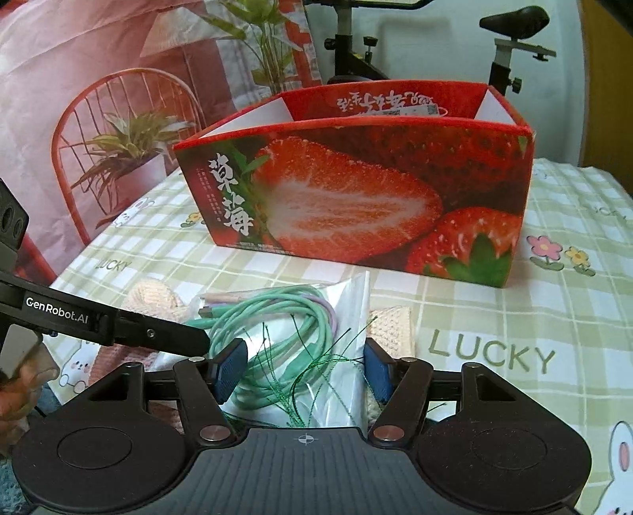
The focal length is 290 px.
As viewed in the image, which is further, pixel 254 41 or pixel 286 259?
pixel 254 41

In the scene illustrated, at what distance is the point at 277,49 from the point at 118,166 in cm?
62.1

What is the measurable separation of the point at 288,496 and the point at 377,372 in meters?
0.075

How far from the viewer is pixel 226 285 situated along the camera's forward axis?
0.281m

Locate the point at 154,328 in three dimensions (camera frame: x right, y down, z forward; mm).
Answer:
(-82, 28, 145)

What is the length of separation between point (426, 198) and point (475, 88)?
0.237 meters

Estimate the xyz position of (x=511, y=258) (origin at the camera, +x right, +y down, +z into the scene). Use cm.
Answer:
(15.3, -1.4, 17.9)

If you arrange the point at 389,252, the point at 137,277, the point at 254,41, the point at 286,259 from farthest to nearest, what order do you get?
the point at 254,41, the point at 137,277, the point at 286,259, the point at 389,252

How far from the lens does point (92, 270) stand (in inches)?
15.19

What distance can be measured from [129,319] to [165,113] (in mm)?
690

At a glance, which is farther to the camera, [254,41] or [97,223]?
[254,41]

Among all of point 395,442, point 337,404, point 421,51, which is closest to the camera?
point 395,442

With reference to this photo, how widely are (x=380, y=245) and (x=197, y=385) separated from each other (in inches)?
7.41

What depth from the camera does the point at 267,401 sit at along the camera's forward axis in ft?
0.454

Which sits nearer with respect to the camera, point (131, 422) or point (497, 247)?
point (131, 422)

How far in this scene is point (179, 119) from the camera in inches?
25.12

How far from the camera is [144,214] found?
0.486 m

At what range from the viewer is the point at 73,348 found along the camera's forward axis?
0.864 ft

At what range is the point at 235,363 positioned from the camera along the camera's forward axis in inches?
4.73

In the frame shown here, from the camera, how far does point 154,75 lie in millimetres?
529

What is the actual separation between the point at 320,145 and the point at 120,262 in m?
0.344

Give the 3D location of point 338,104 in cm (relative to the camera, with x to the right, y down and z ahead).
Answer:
(4.8, -24.6, 36.8)

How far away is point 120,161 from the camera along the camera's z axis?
0.565 metres
